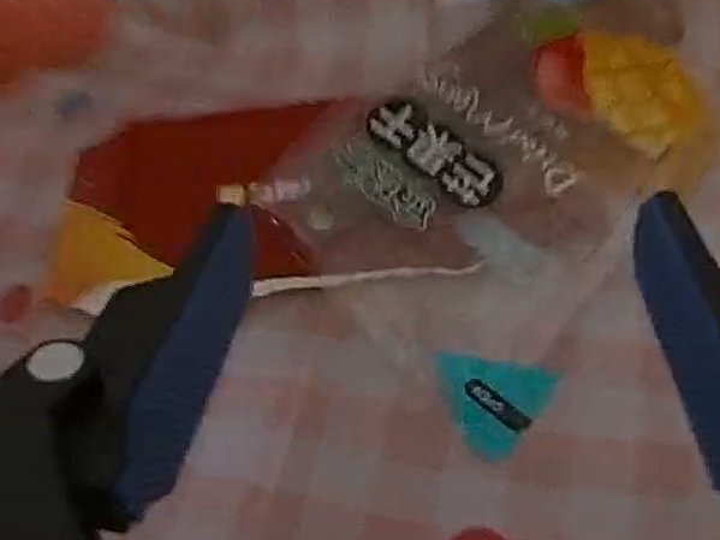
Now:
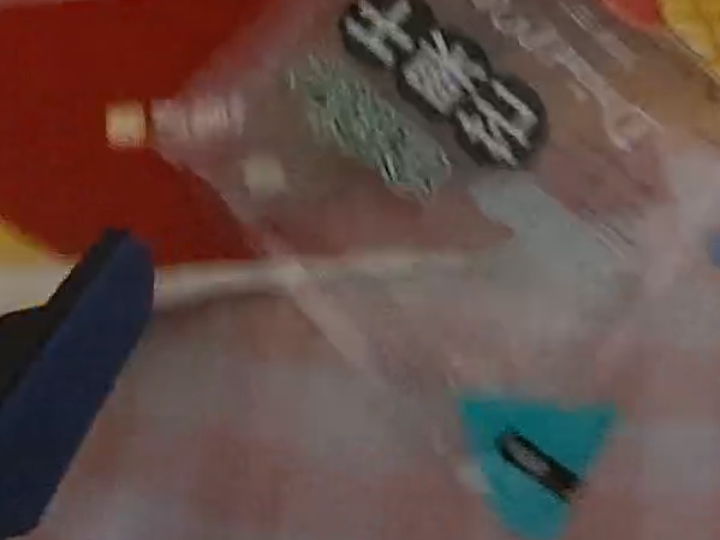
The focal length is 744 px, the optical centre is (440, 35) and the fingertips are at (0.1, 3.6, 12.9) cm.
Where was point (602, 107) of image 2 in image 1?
[543, 167]
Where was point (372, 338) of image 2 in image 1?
[384, 320]
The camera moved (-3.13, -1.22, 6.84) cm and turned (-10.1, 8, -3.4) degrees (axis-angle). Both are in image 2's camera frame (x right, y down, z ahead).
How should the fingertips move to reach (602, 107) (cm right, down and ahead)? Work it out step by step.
Match in image 1: (543, 167)
Lens distortion: small
With the camera's turn undone = (543, 167) rotated by (10.1, -8, 3.4) degrees = (434, 36)
Shift in x = 434 - 602 = -168 px
Pixels from centre = 434 - 440 = -6 px
Depth = (focal length * move right - pixels from centre * move ahead) / shift = (744 * (-3.13) - (-6) * 6.84) / (-168) = (-2328.72 - (-41.04)) / (-168) = -2287.68 / (-168) = 13.6 cm
Right of the camera = (x - centre x) * depth / focal length = (602 - 440) * 13.6 / 744 = 3.0 cm
Down from the camera = (y - centre y) * depth / focal length = (107 - 35) * 13.6 / 744 = 1.3 cm
From the fingertips = (right, down, depth) - fingertips = (3.0, 1.3, 13.6) - (0.1, 3.6, 12.9) = (2.9, -2.3, 0.7) cm
If I closed now, would that point be between the fingertips? no
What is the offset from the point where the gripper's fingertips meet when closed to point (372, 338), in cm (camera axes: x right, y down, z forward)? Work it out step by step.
Match in image 1: (384, 320)
Lens distortion: large, but it mostly cancels out here
With the camera's turn undone = (384, 320) rotated by (10.1, -8, 3.4) degrees = (270, 175)
Shift in y = 175 - 338 = -163 px
Pixels from centre = 175 - 35 = 140 px
Depth = (focal length * move down - pixels from centre * move ahead) / shift = (744 * (-1.22) - 140 * 6.84) / (-163) = (-907.68 - 957.6) / (-163) = -1865.28 / (-163) = 11.4 cm
Right of the camera ≈ -1.1 cm
Down from the camera ≈ 5.0 cm
From the fingertips = (right, down, depth) - fingertips = (-1.1, 5.0, 11.4) - (0.1, 3.6, 12.9) = (-1.2, 1.4, -1.5) cm
If I closed now, would that point be between the fingertips? yes
